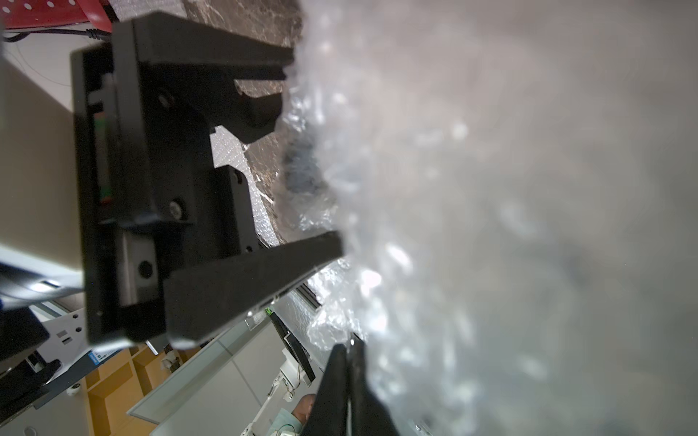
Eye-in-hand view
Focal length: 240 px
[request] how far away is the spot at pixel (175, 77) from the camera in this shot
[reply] It's about 9.4 centimeters away.
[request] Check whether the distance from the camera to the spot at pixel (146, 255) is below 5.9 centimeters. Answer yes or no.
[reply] no
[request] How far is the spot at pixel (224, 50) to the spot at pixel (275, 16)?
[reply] Best guess: 7.8 centimeters.
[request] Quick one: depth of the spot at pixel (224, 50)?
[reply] Somewhere near 9.2 centimeters.
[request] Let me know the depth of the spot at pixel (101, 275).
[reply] Roughly 8.0 centimeters from the viewpoint.
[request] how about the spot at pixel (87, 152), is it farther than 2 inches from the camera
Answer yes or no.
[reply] yes
